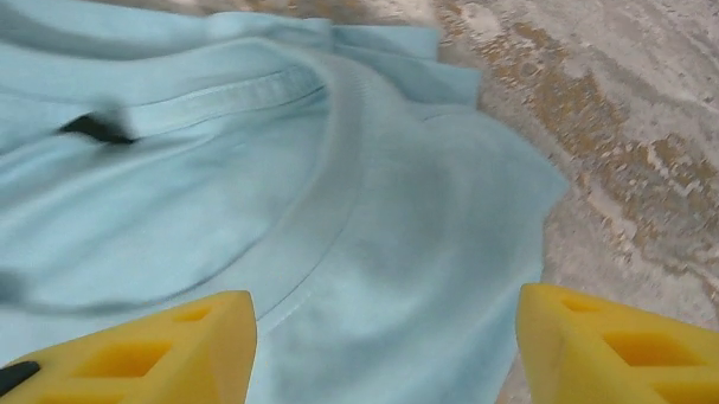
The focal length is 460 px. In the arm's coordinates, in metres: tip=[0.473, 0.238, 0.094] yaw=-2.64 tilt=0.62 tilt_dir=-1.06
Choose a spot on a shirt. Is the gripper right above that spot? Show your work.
Shirt: at (391, 241)
Where the gripper would land: (386, 275)
Error right in the picture ≈ 0.001 m
Error up in the picture ≈ 0.011 m
Picture right, in the arm's axes = (cos(yaw), sin(yaw)) = (cos(-2.64), sin(-2.64)) = (-0.877, -0.481)
Picture up, in the arm's axes = (-sin(yaw), cos(yaw)) = (0.481, -0.877)
Move = error right × picture right + error up × picture up = 0.001 × (-0.877, -0.481) + 0.011 × (0.481, -0.877) = (0.004, -0.010) m
New position = tip + move = (0.473, 0.238) + (0.004, -0.010) = (0.477, 0.228) m
Length of the move = √(0.004² + (-0.010)²) = 0.011 m
Lined up (within 0.02 m)? 0.011 < 0.02, so yes
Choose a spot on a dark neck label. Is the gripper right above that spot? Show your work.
Dark neck label: at (95, 128)
Where the gripper would land: (386, 275)
Error right in the picture ≈ -0.102 m
Error up in the picture ≈ 0.050 m
Picture right, in the arm's axes = (cos(yaw), sin(yaw)) = (cos(-2.64), sin(-2.64)) = (-0.877, -0.481)
Picture up, in the arm's axes = (-sin(yaw), cos(yaw)) = (0.481, -0.877)
Move = error right × picture right + error up × picture up = -0.102 × (-0.877, -0.481) + 0.050 × (0.481, -0.877) = (0.114, 0.005) m
New position = tip + move = (0.473, 0.238) + (0.114, 0.005) = (0.587, 0.243) m
Length of the move = √(0.114² + 0.005²) = 0.114 m
Lined up (within 0.02 m)? 0.114 ≥ 0.02, so no
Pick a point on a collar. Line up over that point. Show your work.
Collar: at (286, 93)
Where the gripper would land: (386, 275)
Error right in the picture ≈ -0.034 m
Error up in the picture ≈ 0.061 m
Picture right, in the arm's axes = (cos(yaw), sin(yaw)) = (cos(-2.64), sin(-2.64)) = (-0.877, -0.481)
Picture up, in the arm's axes = (-sin(yaw), cos(yaw)) = (0.481, -0.877)
Move = error right × picture right + error up × picture up = -0.034 × (-0.877, -0.481) + 0.061 × (0.481, -0.877) = (0.059, -0.037) m
New position = tip + move = (0.473, 0.238) + (0.059, -0.037) = (0.532, 0.201) m
Length of the move = √(0.059² + (-0.037)²) = 0.070 m
Lined up to begin with (within 0.02 m)? 0.070 ≥ 0.02, so no
